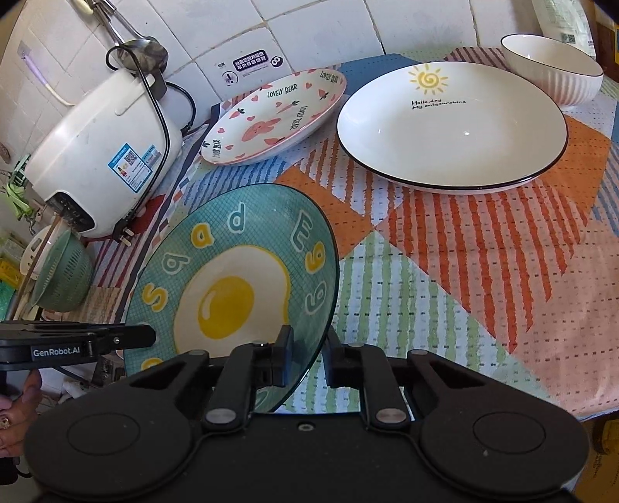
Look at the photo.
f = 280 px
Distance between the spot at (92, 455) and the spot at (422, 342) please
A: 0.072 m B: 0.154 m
B: 0.154 m
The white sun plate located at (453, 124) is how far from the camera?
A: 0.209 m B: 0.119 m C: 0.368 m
A: 0.209 m
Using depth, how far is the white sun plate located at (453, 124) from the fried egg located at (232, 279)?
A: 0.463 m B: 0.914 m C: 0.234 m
C: 0.234 m
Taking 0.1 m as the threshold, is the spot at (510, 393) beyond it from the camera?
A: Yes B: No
B: No
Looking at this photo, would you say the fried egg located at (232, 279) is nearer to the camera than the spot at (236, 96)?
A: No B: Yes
B: Yes
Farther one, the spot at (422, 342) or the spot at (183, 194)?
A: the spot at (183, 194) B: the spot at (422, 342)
A: the spot at (183, 194)
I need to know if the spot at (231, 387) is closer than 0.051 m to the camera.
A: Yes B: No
B: No
